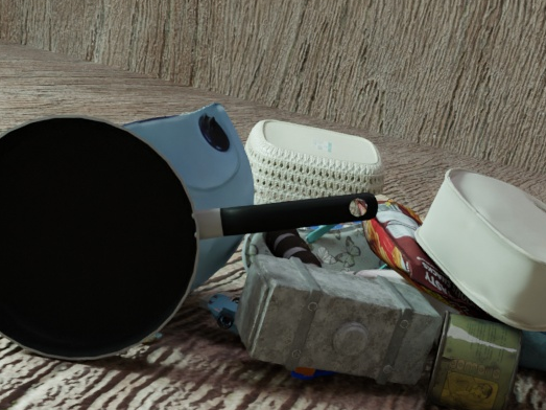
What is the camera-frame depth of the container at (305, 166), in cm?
149.3
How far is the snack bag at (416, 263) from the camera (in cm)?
97.8
